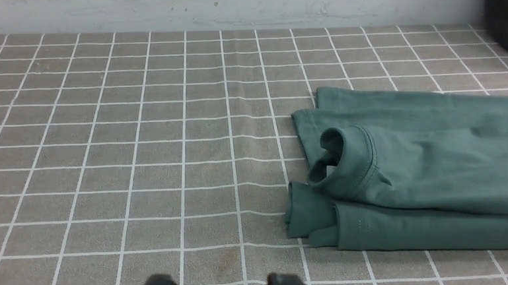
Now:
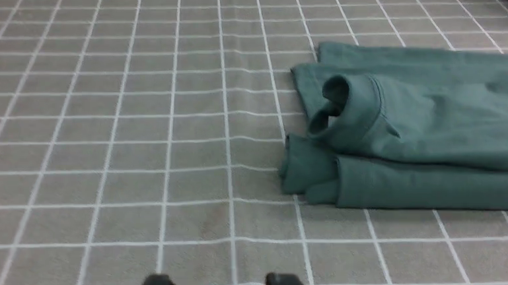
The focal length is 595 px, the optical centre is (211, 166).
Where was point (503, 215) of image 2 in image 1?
[489, 254]
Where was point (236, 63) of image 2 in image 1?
[240, 110]
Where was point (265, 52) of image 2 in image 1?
[267, 98]
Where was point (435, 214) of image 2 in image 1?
[427, 254]
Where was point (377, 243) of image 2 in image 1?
[376, 284]
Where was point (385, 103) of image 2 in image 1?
[376, 154]
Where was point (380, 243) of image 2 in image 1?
[378, 283]
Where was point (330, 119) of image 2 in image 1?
[328, 168]
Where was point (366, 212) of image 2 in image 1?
[365, 254]
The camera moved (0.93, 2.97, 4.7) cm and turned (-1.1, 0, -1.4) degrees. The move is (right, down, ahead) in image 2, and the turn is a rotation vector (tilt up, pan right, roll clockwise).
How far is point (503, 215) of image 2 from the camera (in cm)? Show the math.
Same point in image 1: (489, 254)
Lens distortion: small
Corrected for the turn = (489, 254) rotated by (1.1, 0, 1.4) degrees = (486, 249)
Disparity in y = 249 - 215 = 34 px
Pixels from centre = 249 - 166 = 83 px
Depth = (focal length * move down - pixels from centre * move ahead) / disparity = (595 * 2.97 - 83 * 4.7) / 34 = (1767.15 - 390.1) / 34 = 1377.05 / 34 = 40.5 cm
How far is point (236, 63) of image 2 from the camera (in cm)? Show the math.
Same point in image 1: (240, 110)
Lens distortion: small
Corrected for the turn = (240, 110) rotated by (1.1, 0, 1.4) degrees = (242, 99)
Disparity in y = 99 - 63 = 36 px
Pixels from centre = 99 - 166 = -67 px
Depth = (focal length * move down - pixels from centre * move ahead) / disparity = (595 * 2.97 - (-67) * 4.7) / 36 = (1767.15 - (-314.9)) / 36 = 2082.05 / 36 = 57.8 cm
